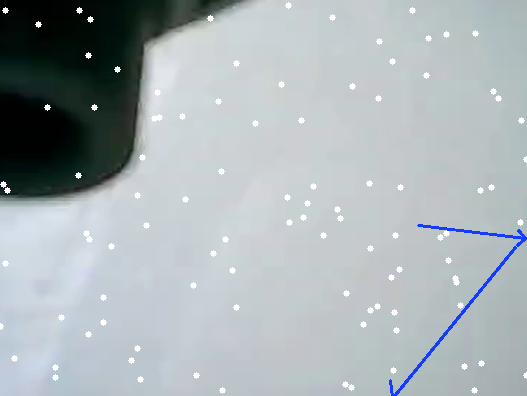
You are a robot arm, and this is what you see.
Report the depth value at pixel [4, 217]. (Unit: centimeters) 22.1 centimeters.
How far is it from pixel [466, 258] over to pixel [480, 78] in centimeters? 6.2 centimeters.
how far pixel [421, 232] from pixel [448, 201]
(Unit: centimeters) 1.4 centimeters.
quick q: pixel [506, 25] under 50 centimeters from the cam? Yes.
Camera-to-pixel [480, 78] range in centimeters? 21.9 centimeters.
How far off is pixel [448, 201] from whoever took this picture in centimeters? 22.7 centimeters.
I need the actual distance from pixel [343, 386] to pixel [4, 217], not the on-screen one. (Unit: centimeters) 13.1 centimeters.
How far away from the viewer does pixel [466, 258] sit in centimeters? 23.1 centimeters.
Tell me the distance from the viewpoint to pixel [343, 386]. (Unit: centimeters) 23.9 centimeters.
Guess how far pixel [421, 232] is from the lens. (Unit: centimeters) 22.9 centimeters.
